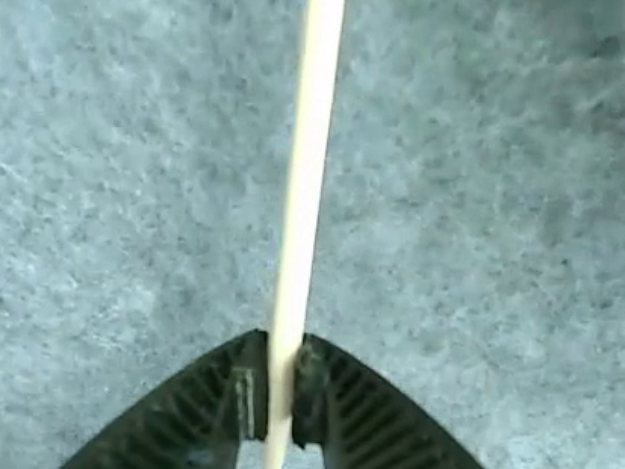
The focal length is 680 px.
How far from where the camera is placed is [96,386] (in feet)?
0.53

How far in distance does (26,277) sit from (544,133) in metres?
0.11

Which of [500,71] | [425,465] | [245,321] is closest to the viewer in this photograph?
[425,465]

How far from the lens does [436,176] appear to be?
5.39 inches

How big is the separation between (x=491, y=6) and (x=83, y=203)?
0.09m

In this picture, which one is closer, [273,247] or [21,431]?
[273,247]

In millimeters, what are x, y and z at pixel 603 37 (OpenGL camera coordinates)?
(53, 36, -125)

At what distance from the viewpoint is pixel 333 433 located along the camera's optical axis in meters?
0.10

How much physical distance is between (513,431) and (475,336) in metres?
0.03

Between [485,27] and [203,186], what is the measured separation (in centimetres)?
6.3

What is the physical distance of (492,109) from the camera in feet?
0.43

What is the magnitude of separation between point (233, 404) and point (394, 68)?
68 millimetres

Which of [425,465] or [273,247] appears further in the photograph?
[273,247]

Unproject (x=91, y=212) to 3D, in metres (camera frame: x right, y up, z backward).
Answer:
(-0.046, 0.005, -0.143)

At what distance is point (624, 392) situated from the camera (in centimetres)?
15.7

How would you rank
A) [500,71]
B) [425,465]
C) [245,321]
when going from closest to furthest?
1. [425,465]
2. [500,71]
3. [245,321]

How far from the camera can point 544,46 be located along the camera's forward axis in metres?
0.13

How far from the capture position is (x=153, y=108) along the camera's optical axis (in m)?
0.13

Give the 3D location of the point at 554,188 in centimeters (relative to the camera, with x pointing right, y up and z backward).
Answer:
(4.9, 0.9, -13.7)

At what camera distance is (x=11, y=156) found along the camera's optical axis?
13.8 centimetres

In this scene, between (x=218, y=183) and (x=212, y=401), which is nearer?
(x=212, y=401)

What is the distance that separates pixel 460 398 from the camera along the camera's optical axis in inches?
6.25

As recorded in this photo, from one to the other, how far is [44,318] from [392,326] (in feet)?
0.25
